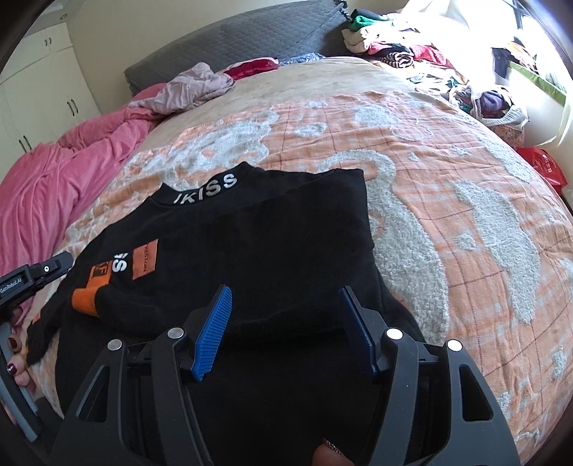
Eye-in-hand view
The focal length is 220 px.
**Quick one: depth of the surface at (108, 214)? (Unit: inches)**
About 13.6 inches.

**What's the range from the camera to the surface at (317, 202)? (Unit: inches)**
Around 8.1 inches.

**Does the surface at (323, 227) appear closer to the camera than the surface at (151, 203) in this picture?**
yep

